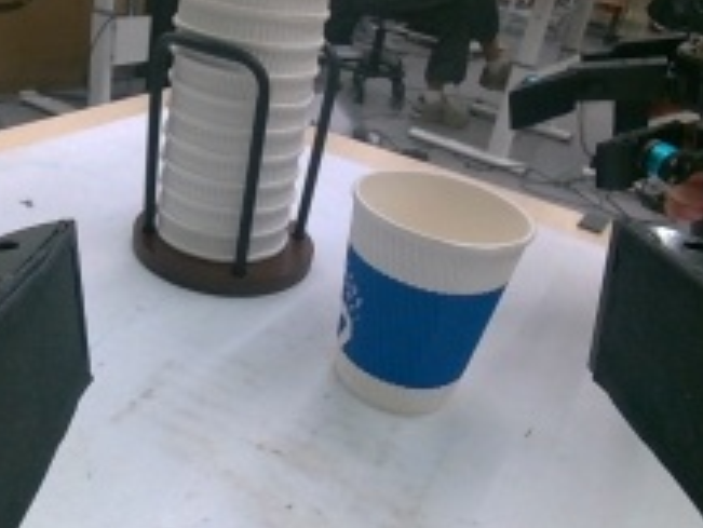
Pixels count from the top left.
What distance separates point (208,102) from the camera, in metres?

Looks like 0.344 metres.

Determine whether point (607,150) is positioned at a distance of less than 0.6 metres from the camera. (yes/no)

Yes.

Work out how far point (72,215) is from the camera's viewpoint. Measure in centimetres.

Roughly 41.9 centimetres from the viewpoint.

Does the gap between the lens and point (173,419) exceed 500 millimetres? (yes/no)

No.

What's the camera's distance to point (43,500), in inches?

9.2 inches.

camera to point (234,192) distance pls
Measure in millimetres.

Around 362 millimetres.

